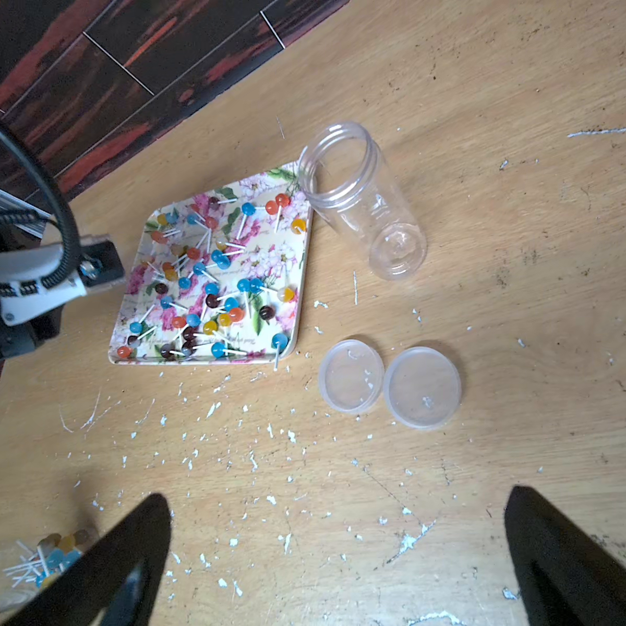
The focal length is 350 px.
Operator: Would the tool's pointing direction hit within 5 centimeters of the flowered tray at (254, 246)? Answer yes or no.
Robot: No
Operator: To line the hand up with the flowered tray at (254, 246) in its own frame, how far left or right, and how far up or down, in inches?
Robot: It's 3.6 inches left and 1.1 inches down.
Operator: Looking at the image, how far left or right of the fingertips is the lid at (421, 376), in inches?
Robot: Roughly 2.6 inches right.
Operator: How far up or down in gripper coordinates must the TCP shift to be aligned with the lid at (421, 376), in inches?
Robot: It's 2.8 inches down in the gripper's frame.
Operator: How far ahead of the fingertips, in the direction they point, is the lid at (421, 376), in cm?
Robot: The lid at (421, 376): 15.2 centimeters.
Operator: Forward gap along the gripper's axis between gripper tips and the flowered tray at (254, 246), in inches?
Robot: Estimated 12.6 inches.
